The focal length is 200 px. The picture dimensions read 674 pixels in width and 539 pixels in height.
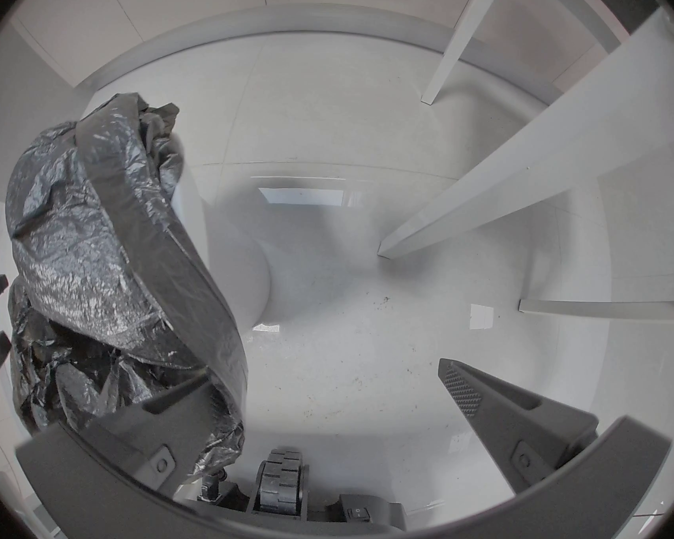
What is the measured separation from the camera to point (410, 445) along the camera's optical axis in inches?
12.63

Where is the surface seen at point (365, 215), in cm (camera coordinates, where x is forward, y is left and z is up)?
(33.3, -4.7, 9.0)

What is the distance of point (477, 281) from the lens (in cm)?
34.1

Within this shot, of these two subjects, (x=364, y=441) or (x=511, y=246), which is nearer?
(x=364, y=441)

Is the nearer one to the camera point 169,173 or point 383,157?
point 169,173

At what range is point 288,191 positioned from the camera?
1.073 feet

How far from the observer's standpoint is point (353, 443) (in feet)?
1.032

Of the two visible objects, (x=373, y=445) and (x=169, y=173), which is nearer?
(x=169, y=173)

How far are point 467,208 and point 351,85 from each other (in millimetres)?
430

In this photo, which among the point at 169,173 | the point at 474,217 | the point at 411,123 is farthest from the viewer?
the point at 411,123

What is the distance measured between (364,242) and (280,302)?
0.550 feet

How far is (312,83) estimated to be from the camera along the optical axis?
1.118ft

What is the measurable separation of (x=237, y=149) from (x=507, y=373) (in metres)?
0.722

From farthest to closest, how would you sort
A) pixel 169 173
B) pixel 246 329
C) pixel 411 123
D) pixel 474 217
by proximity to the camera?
pixel 411 123 → pixel 246 329 → pixel 474 217 → pixel 169 173

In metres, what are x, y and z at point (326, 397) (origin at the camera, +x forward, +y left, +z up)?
(0.315, 0.018, -0.218)

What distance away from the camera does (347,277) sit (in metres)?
0.327

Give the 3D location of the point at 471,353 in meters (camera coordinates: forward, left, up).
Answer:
(0.334, -0.257, -0.162)

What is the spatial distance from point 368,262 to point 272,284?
6.30 inches

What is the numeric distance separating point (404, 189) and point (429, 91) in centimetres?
24.8

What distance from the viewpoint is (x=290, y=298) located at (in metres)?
0.319

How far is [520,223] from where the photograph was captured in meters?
0.357

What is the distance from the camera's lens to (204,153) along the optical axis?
1.051 feet

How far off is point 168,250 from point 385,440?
0.447 metres
